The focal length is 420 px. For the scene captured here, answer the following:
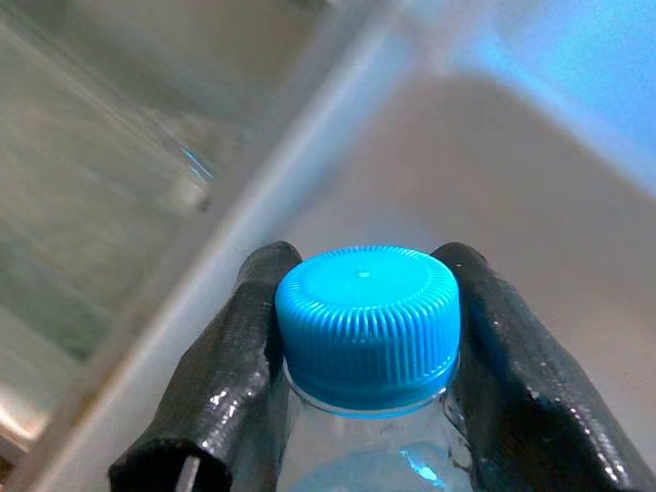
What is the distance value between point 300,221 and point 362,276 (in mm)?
57

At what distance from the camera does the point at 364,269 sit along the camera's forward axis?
0.252 feet

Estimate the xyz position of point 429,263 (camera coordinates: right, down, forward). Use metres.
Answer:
(0.019, 0.005, 0.076)

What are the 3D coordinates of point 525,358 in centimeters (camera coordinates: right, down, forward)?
(2.9, 1.7, 6.0)

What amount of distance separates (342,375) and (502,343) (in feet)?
0.081

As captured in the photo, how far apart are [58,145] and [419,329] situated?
214 mm

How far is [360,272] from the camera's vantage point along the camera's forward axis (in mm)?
76

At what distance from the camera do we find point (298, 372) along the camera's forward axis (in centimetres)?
6.7

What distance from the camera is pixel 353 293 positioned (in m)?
0.069

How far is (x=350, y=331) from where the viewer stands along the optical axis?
0.202ft

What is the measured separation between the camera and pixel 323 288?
0.071 meters

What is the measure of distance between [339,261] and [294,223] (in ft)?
0.168

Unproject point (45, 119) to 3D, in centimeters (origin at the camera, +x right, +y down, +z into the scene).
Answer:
(-13.7, -5.9, 20.2)

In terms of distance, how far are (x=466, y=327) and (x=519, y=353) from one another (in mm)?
11

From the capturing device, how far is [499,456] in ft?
0.202

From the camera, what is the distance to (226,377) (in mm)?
58

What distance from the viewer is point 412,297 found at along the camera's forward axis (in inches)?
2.58

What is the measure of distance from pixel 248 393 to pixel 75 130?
199mm
